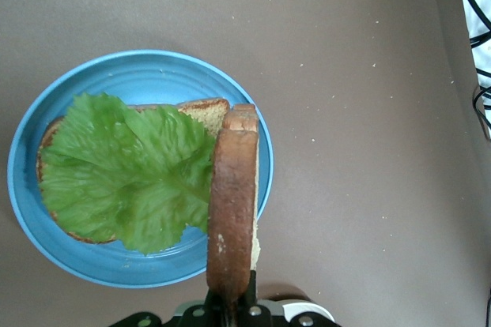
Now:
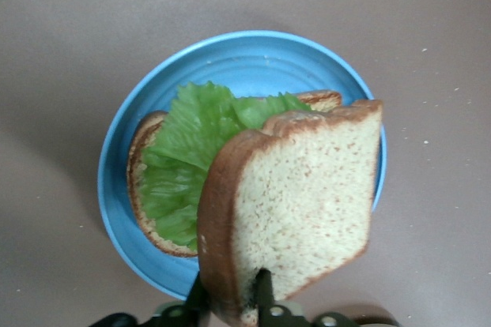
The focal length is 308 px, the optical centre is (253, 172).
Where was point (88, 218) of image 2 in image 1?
[2, 215]
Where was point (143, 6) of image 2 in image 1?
[47, 26]
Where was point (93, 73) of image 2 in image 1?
[1, 83]
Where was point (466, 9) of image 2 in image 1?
[331, 34]
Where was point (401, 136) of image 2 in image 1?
[291, 135]
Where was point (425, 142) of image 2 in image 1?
[313, 140]
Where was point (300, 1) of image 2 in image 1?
[190, 25]
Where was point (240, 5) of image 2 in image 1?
[137, 27]
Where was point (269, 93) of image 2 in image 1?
[168, 100]
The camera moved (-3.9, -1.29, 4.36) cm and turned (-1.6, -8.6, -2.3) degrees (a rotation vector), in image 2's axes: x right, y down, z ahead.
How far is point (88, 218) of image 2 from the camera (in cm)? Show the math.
Same point in image 1: (2, 215)
Lens distortion: small
Without the rotation = (2, 215) rotated by (1.6, 8.6, 2.3) degrees = (70, 194)
Disparity in y = 194 - 218 = -24 px
Pixels from centre = 194 - 172 = 22 px
Depth = (focal length · move down - pixels from centre · move ahead) / disparity = (308 · (-1.29) - 22 · 4.36) / (-24) = (-397.32 - 95.92) / (-24) = -493.24 / (-24) = 20.6 cm
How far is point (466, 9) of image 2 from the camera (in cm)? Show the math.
Same point in image 1: (331, 34)
Lens distortion: small
Without the rotation = (331, 34) rotated by (1.6, 8.6, 2.3) degrees = (390, 20)
Disparity in x = 390 - 466 = -76 px
Pixels from centre = 390 - 253 = 137 px
Depth = (focal length · move right - pixels from centre · move ahead) / disparity = (308 · (-3.9) - 137 · 4.36) / (-76) = (-1201.2 - 597.32) / (-76) = -1798.52 / (-76) = 23.7 cm
